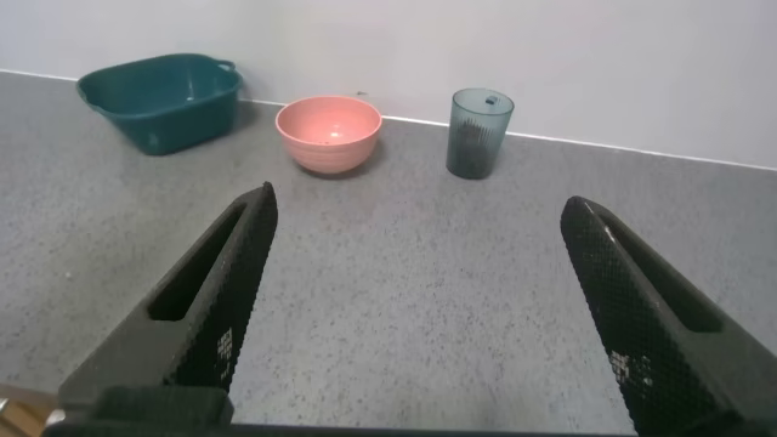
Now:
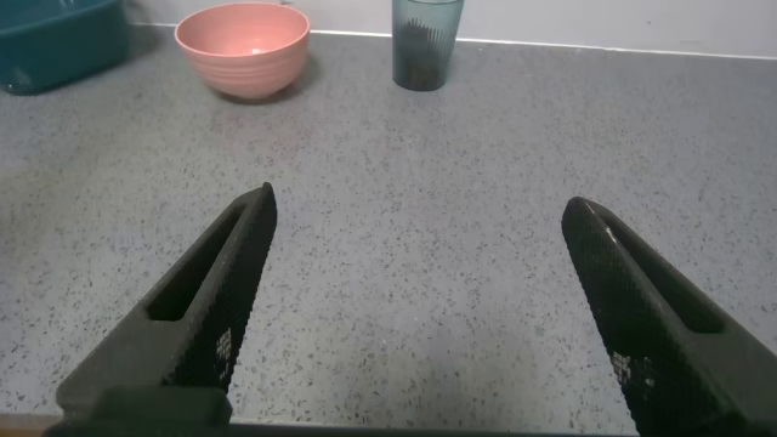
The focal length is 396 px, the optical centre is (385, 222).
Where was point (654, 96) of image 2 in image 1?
[685, 202]
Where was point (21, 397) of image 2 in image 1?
hidden
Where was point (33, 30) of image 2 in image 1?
[174, 112]
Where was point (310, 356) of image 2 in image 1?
[359, 401]
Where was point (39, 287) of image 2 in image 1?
hidden
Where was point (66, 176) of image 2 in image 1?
[180, 227]
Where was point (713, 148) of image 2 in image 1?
[736, 258]
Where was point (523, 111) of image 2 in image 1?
[559, 205]
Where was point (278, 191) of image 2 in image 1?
[342, 257]
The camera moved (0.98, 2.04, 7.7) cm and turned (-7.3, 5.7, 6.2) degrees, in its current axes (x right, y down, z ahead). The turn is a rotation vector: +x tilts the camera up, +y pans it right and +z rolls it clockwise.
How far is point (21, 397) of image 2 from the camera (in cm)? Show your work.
Match in image 1: hidden, so can't triangulate
Estimated depth ≈ 24.2 cm
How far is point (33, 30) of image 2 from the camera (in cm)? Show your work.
Match in image 1: (174, 112)
Lens distortion: small
With the camera's turn undone = (174, 112) rotated by (7.3, -5.7, -6.2) degrees = (95, 75)
Shift in x = 95 - 33 = 62 px
Pixels from centre = 95 - 385 = -290 px
Depth = (focal length × move right - pixels from centre × move ahead) / shift = (396 × 0.98 - (-290) × 7.7) / 62 = (388.08 - (-2233)) / 62 = 2621.08 / 62 = 42.3 cm
